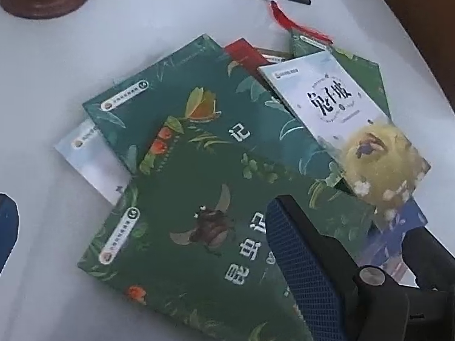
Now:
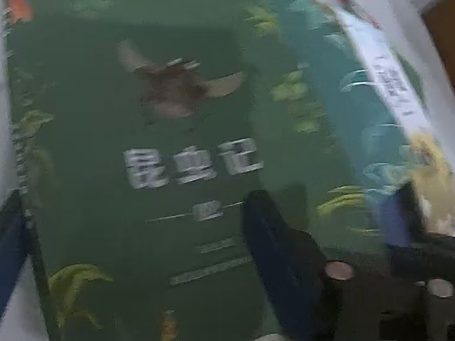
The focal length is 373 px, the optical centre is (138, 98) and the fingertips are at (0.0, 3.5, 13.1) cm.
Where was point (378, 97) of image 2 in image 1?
[308, 132]
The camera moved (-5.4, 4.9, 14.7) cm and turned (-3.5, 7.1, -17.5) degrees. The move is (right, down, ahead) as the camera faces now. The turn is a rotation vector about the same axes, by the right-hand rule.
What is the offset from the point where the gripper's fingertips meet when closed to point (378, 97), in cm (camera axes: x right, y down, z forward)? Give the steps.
In image 1: (308, 132)
Lens distortion: too large to triangulate
Depth ≈ 20.4 cm
Right of the camera ≈ 15.4 cm
Down from the camera ≈ -0.1 cm
From the fingertips = (right, down, depth) - fingertips = (15.4, -0.1, 20.4) - (0.0, 3.5, 13.1) = (15.4, -3.6, 7.3) cm
Is that point where the fingertips would close? no
